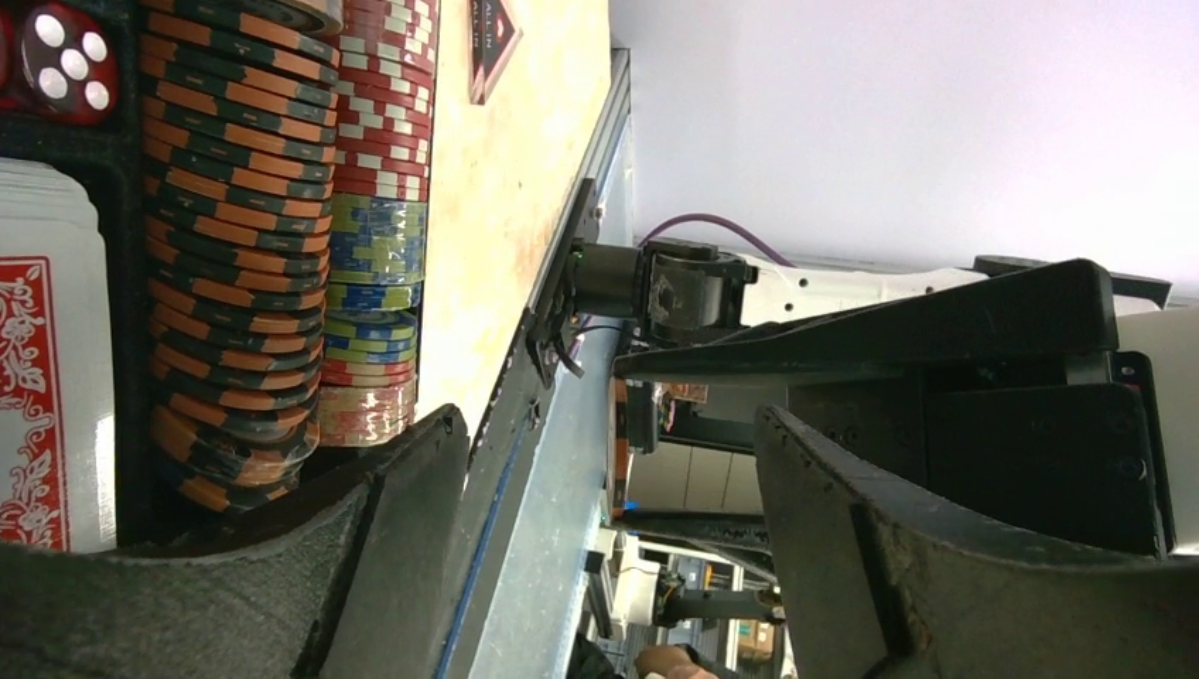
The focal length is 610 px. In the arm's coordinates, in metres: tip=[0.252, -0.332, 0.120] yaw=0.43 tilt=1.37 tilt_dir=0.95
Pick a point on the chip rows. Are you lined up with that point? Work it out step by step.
Chip rows: at (234, 242)
Going straight down, the gripper lands at: (352, 389)
Gap right in the image ≈ -0.032 m
Gap up in the image ≈ 0.046 m
Image right, in the arm's axes = (cos(yaw), sin(yaw)) = (cos(0.43), sin(0.43)) = (0.909, 0.417)
Image up, in the arm's axes = (-sin(yaw), cos(yaw)) = (-0.417, 0.909)
Move = gap right × image right + gap up × image up = -0.032 × (0.909, 0.417) + 0.046 × (-0.417, 0.909) = (-0.048, 0.028) m
New position = tip + move = (0.252, -0.332) + (-0.048, 0.028) = (0.204, -0.304) m
Distance to move = √((-0.048)² + 0.028²) = 0.056 m
Lined up (within 0.02 m)? 0.056 ≥ 0.02, so no
